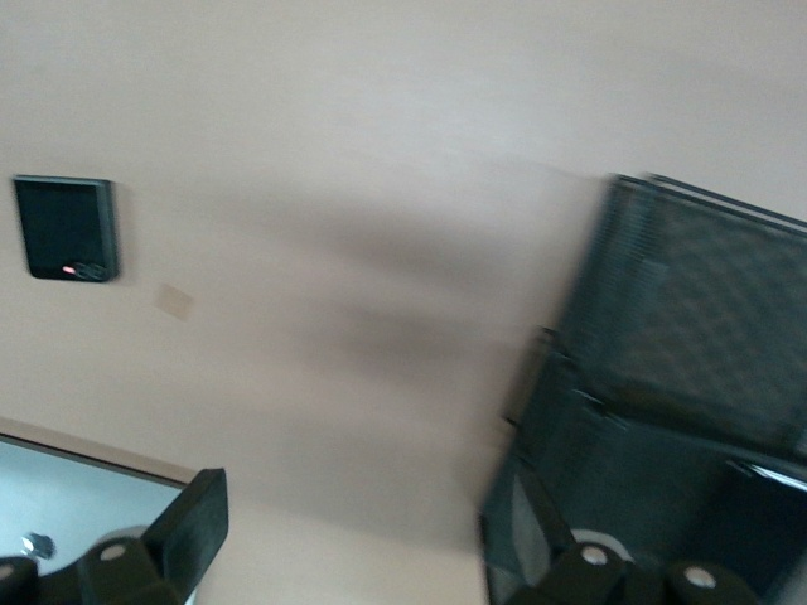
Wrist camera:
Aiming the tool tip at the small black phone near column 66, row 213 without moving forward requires 263 mm left and 106 mm up.
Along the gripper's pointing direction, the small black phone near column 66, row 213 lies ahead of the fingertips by 245 mm.
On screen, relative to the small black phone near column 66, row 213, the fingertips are lower.
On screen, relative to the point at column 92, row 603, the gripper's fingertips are higher.
